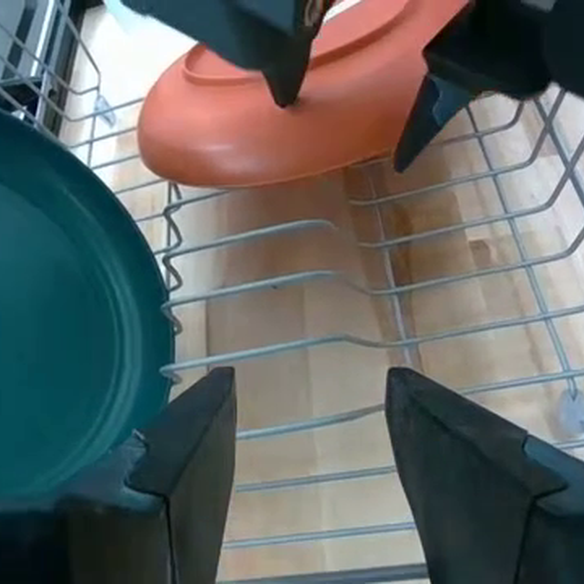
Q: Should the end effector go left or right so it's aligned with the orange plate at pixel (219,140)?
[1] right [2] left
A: 2
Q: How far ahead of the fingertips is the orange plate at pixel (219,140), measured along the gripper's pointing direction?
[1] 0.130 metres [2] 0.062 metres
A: 1
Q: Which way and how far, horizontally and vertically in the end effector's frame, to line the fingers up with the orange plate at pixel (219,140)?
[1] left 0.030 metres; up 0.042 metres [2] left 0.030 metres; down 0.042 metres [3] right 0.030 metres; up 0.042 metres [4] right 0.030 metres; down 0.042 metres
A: 1
